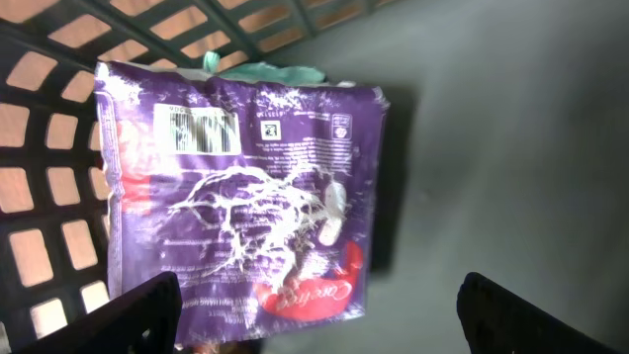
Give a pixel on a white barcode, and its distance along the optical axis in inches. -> (197, 129), 5.1 in
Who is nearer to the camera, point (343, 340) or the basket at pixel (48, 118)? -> the basket at pixel (48, 118)
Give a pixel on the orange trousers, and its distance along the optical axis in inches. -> orange trousers not visible
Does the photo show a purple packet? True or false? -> true
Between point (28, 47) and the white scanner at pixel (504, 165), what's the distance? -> not in view
